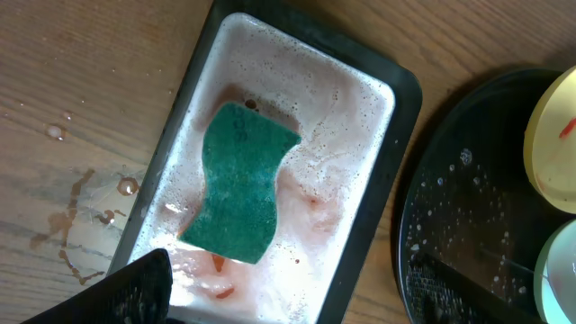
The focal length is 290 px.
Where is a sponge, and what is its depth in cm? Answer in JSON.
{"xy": [248, 142], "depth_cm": 23.3}
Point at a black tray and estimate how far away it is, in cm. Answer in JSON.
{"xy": [397, 76], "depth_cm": 27.6}
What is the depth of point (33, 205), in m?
0.22
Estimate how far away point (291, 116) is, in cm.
25.7
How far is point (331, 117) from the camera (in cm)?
26.6
